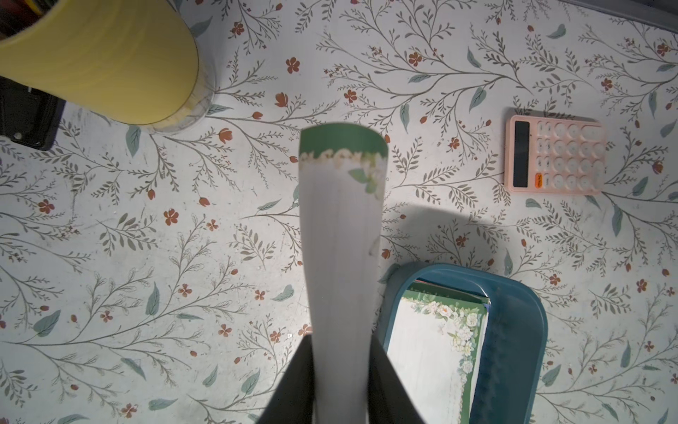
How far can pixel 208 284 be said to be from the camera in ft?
0.886

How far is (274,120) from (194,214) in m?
0.134

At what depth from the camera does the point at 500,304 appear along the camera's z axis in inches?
10.98

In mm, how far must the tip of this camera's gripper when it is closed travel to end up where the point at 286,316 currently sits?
203

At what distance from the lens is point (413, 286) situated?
279 mm

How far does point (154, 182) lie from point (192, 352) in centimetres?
18.4

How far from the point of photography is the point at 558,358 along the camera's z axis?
313 mm

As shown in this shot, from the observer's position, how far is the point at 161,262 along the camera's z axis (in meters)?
0.266

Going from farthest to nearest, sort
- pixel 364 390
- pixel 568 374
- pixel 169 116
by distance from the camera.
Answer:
pixel 568 374 > pixel 169 116 > pixel 364 390

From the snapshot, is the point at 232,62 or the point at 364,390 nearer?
the point at 364,390

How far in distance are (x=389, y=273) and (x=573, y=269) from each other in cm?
24.8

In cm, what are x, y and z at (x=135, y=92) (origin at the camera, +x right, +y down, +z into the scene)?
(-15.2, -8.4, 17.8)

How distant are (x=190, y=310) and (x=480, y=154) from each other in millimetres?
385

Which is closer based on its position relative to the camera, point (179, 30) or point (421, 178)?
point (179, 30)

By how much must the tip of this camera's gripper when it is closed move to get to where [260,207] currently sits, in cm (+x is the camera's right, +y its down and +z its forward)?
(-9.0, -5.4, 17.8)

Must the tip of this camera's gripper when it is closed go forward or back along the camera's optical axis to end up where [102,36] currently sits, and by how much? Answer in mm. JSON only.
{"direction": "forward", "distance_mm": 40}

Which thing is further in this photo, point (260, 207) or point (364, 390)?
point (260, 207)

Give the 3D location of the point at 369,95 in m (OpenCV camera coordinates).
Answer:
(0.036, -0.128, 0.281)

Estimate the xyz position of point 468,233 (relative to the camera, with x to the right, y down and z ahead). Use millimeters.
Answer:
(162, 25, 297)

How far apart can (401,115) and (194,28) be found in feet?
0.822

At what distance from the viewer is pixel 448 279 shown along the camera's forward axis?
0.284 meters

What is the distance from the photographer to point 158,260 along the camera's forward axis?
265mm

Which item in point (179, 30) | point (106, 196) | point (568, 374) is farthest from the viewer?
point (568, 374)

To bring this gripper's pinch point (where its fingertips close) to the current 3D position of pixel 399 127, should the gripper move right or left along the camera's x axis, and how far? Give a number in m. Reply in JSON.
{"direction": "right", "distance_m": 0.073}

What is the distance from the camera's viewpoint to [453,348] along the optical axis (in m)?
0.283

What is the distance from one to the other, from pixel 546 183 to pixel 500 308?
15.2cm

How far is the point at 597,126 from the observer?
0.975 feet
